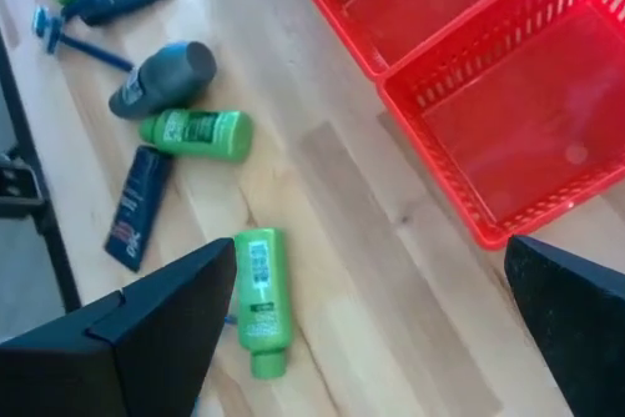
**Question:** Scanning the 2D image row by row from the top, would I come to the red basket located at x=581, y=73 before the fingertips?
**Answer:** yes

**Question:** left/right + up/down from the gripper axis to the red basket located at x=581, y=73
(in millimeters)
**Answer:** 135mm to the right, 37mm up

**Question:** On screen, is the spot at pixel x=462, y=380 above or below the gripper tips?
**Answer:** below

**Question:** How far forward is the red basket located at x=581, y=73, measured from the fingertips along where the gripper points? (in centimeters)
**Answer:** about 15.9cm

